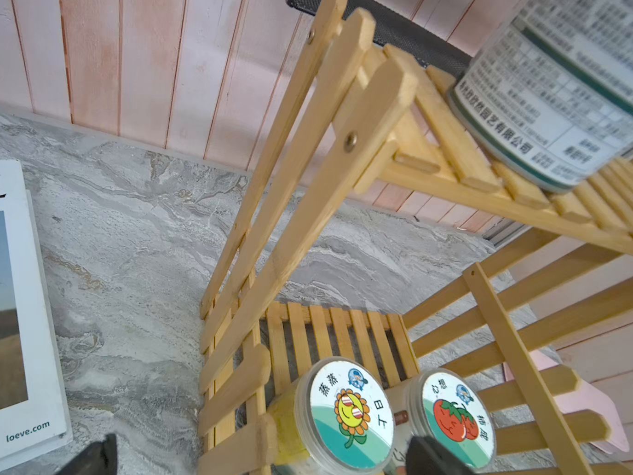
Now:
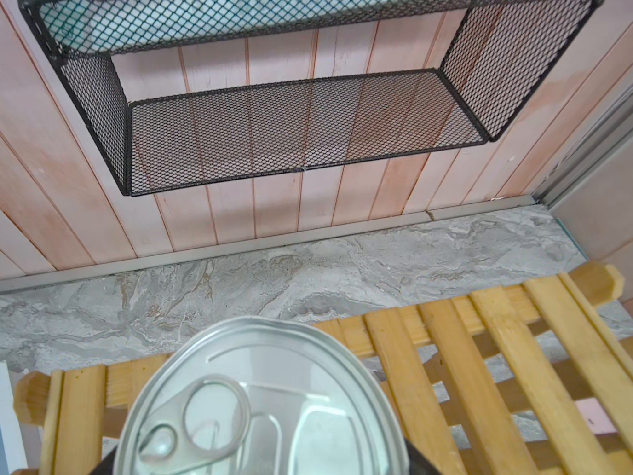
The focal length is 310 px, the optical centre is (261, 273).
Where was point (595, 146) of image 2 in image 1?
hidden
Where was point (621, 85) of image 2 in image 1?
hidden
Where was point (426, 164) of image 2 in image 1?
hidden
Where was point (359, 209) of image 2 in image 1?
[369, 194]
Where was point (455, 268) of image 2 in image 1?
[437, 259]
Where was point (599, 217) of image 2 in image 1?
[524, 260]
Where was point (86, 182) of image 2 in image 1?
[172, 31]
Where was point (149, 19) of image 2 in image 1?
out of view
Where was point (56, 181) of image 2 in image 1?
[145, 12]
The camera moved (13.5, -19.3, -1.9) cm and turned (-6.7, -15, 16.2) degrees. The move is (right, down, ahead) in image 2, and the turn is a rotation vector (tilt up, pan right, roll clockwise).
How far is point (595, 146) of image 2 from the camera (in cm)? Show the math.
Match in image 1: hidden, so can't triangulate
Depth by eye ≈ 48.7 cm
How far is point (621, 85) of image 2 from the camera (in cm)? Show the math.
Match in image 1: hidden, so can't triangulate
Depth by eye ≈ 42.8 cm
